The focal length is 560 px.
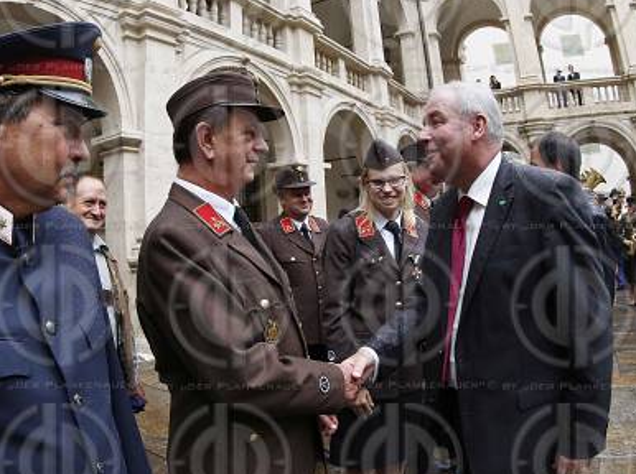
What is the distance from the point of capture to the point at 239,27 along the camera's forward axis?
9721 millimetres

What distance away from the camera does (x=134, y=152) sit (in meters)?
7.90

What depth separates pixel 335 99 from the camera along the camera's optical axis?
39.2 feet

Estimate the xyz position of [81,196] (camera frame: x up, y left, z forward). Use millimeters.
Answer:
(239, 1407, 3350)

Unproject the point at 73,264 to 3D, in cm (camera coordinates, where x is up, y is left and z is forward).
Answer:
(-8, 67, 154)

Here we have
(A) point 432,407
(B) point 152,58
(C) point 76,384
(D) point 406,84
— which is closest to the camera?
(C) point 76,384

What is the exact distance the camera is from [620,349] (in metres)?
7.04

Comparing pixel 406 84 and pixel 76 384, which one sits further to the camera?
pixel 406 84

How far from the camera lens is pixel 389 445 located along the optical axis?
292cm

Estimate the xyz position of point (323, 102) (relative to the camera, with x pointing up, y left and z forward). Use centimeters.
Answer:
(274, -12, 1154)

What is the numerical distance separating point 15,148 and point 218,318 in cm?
70

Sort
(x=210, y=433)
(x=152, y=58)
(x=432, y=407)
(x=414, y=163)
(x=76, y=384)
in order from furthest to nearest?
(x=152, y=58) > (x=414, y=163) > (x=432, y=407) > (x=210, y=433) > (x=76, y=384)

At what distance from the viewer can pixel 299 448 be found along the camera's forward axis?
1.95 metres

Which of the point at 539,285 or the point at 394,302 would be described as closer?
the point at 539,285

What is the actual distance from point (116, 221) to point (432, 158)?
658cm

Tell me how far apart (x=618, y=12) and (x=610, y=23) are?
179 centimetres

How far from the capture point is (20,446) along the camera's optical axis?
1.29m

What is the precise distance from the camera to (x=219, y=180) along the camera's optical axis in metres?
1.95

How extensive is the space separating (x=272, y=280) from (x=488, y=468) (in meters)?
1.01

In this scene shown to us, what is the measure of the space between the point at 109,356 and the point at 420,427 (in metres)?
1.90

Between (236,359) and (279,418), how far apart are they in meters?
0.38

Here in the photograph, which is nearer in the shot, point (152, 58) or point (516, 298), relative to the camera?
point (516, 298)

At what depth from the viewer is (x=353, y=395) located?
197 centimetres
